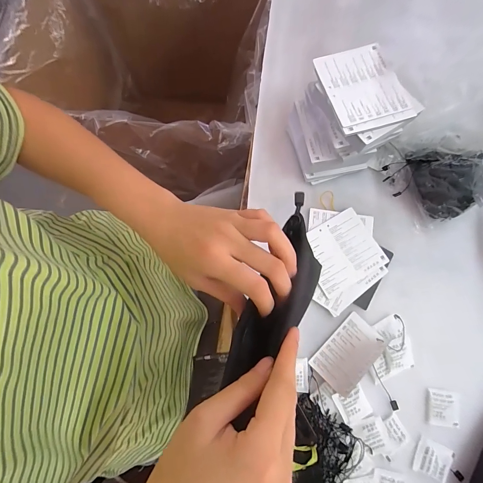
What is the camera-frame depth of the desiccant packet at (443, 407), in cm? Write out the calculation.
Edge pixels: (443, 390), (443, 427)
Actual span parallel to the image plane ≈ 4.5 cm
Apparent span = 427 − 390 = 37 px
Focal length ≈ 290 px
Distance = focal length × actual span ÷ apparent span = 290 × 4.5 ÷ 37 = 35.3 cm
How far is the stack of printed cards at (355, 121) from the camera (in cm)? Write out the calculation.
Edge pixels: (294, 149), (422, 104)
Actual span parallel to the image plane ≈ 18.4 cm
Apparent span = √((422 − 294)² + (149 − 104)²) = 136 px
Distance = focal length × actual span ÷ apparent span = 290 × 18.4 ÷ 136 = 39.2 cm
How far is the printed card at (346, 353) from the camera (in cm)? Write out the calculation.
Edge pixels: (373, 328), (326, 382)
Actual span parallel to the image plane ≈ 9.0 cm
Apparent span = √((373 − 326)² + (382 − 328)²) = 72 px
Distance = focal length × actual span ÷ apparent span = 290 × 9.0 ÷ 72 = 36.2 cm
